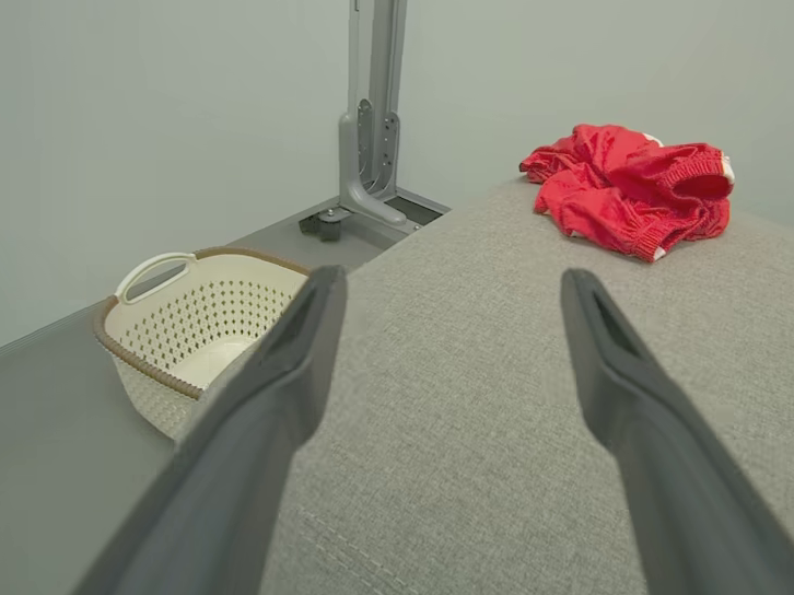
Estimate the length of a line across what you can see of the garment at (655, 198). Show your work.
True size ≈ 20.0 cm
Opposite edges: (521, 171), (729, 213)
Size in the image = √((729 − 521)² + (213 − 171)²) = 212 px
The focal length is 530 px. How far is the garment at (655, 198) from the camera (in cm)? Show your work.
Depth = focal length × true size / size in the image = 530 × 20.0 / 212 = 50.0 cm
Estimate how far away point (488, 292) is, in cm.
35.9
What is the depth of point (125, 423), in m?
0.605
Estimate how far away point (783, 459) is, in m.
0.257
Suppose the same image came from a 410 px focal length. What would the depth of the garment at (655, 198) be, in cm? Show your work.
Depth = focal length × true size / size in the image = 410 × 20.0 / 212 = 38.7 cm
